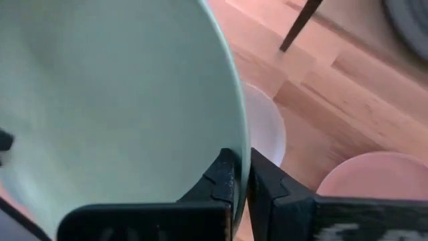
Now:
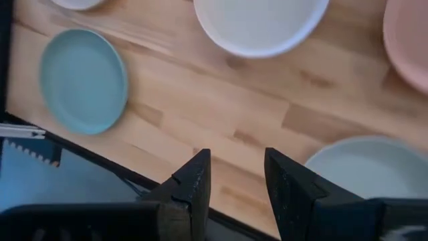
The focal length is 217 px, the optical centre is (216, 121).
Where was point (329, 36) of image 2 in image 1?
hidden
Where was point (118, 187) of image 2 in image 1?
out of view
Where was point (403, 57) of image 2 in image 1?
hidden
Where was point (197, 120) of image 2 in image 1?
hidden
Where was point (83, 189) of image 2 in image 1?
out of view
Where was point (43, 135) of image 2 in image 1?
out of view
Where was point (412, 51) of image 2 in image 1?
hidden
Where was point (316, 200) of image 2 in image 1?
on the gripper
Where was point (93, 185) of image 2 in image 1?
out of view
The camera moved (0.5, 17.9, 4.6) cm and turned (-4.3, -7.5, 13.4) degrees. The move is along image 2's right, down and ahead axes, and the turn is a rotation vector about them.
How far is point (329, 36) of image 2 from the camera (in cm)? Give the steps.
In image 1: hidden, so can't triangulate
Estimated depth ≈ 30.1 cm
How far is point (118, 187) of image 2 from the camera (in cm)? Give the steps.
In image 1: out of view, so can't triangulate
Estimated depth ≈ 43.4 cm
